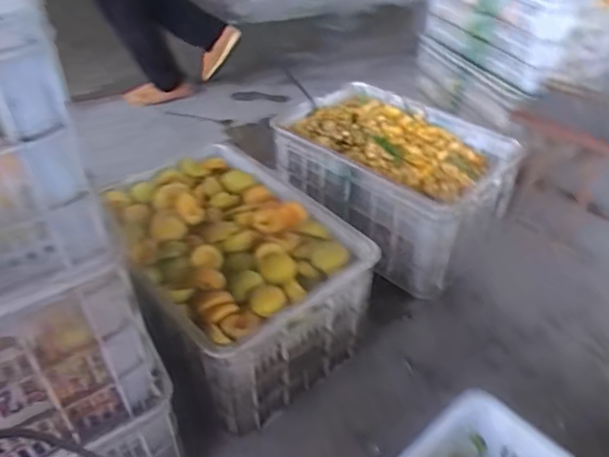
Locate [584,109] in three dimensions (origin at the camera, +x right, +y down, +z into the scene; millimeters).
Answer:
(732, -311, 1381)

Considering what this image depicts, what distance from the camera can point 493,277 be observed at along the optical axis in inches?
47.70

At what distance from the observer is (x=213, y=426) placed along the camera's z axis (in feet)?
2.922

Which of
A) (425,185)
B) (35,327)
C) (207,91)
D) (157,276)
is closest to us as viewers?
(35,327)

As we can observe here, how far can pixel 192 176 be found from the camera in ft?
3.836

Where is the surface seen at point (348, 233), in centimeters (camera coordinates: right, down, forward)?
(8.1, 1.0, 98.2)

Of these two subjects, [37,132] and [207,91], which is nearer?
[37,132]

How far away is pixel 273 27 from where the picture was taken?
106.68 inches

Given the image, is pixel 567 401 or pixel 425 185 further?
pixel 425 185

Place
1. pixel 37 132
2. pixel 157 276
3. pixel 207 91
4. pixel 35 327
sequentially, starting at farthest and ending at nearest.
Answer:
1. pixel 207 91
2. pixel 157 276
3. pixel 35 327
4. pixel 37 132

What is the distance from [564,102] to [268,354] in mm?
1065

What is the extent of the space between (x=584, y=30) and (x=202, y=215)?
104.8 centimetres

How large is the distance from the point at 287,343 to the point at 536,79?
1.015m

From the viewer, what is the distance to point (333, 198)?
1302 mm

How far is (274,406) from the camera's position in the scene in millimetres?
971

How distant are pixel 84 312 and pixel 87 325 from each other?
0.022m

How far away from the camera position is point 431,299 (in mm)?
1191

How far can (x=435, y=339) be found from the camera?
1128 mm

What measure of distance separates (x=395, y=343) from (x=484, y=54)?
0.871 m

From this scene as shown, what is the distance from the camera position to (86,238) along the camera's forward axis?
53.6 centimetres

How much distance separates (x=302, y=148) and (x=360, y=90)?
300 mm

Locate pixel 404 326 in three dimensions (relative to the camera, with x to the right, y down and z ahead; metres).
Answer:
(0.216, 0.212, 1.140)

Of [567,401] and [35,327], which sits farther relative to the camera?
[567,401]
